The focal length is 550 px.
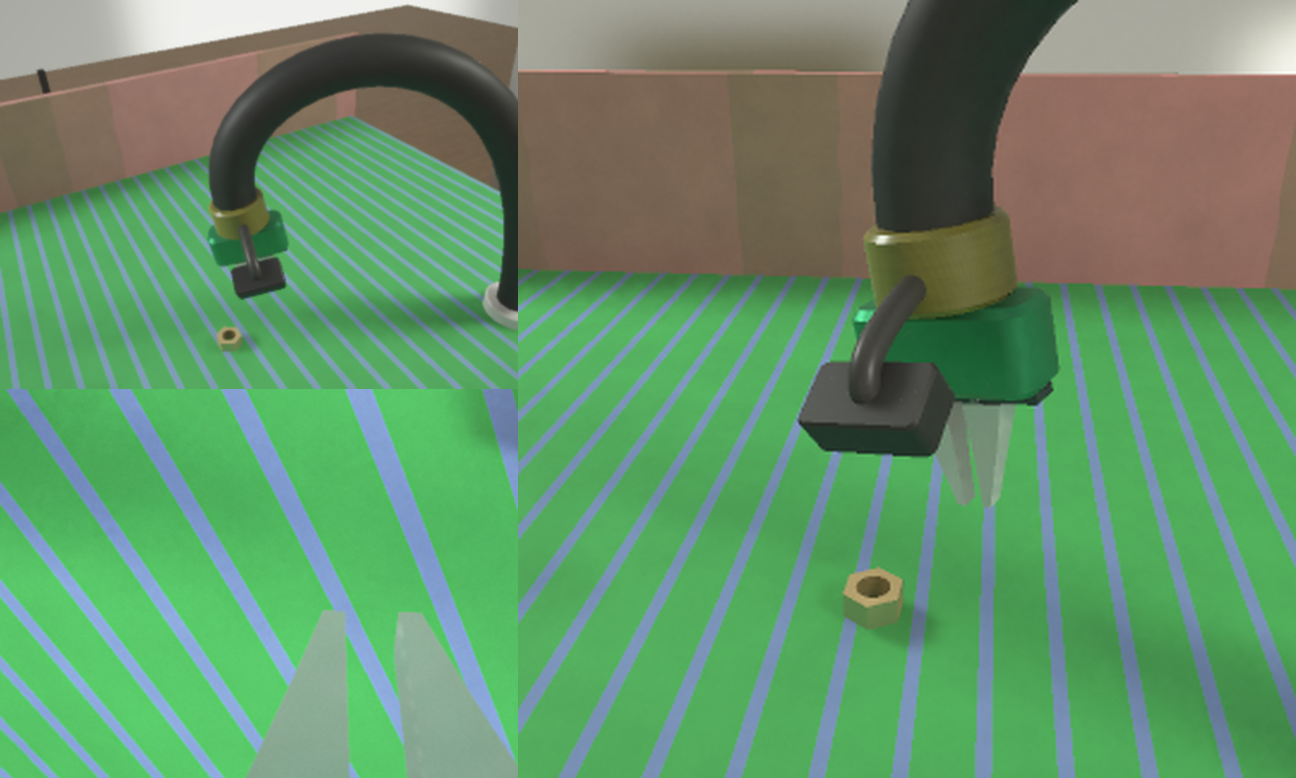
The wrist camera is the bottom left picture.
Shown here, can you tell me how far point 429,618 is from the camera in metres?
0.212

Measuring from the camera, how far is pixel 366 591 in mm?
213

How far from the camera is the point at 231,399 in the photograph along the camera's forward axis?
180mm

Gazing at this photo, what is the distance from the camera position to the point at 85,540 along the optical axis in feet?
0.797
